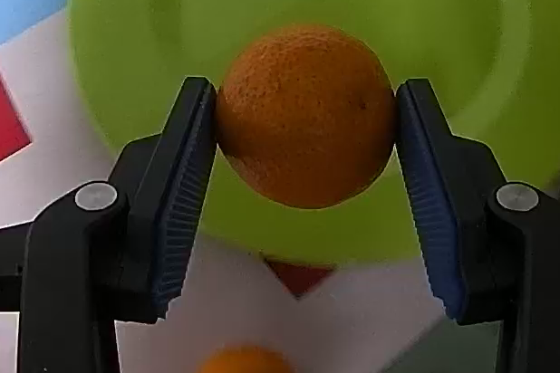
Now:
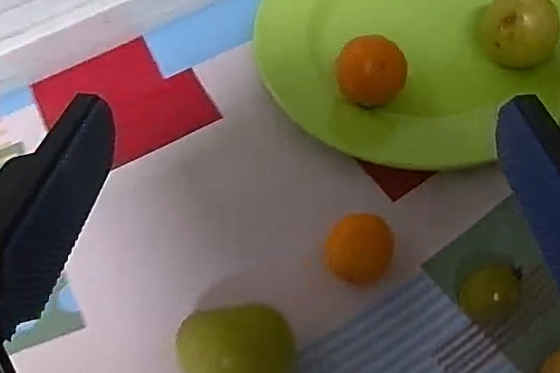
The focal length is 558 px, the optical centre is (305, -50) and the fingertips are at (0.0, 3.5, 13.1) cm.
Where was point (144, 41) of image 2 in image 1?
out of view
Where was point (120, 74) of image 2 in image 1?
out of view
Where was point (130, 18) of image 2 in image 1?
out of view
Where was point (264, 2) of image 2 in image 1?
out of view
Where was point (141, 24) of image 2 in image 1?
out of view
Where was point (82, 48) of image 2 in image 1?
out of view
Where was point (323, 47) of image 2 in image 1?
[181, 17]
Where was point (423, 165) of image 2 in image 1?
[330, 259]
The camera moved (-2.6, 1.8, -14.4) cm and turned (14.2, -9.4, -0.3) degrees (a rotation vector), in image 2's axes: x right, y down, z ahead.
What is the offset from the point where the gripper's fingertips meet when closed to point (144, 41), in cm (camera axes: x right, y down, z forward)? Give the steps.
In image 1: out of view, so can't triangulate
Estimated depth ~ 36.3 cm
Right of the camera ~ -10.9 cm
Down from the camera ~ 6.2 cm
Offset = (right, down, depth) - fingertips = (-10.9, 6.2, 36.3) - (0.0, 3.5, 13.1) = (-10.9, 2.7, 23.2) cm
Between the fingers? no
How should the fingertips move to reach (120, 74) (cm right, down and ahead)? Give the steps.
In image 1: out of view, so can't triangulate
Estimated depth ~ 34.4 cm
Right of the camera ~ -12.0 cm
Down from the camera ~ 8.1 cm
Offset = (right, down, depth) - fingertips = (-12.0, 8.1, 34.4) - (0.0, 3.5, 13.1) = (-12.0, 4.6, 21.3) cm
Between the fingers? no
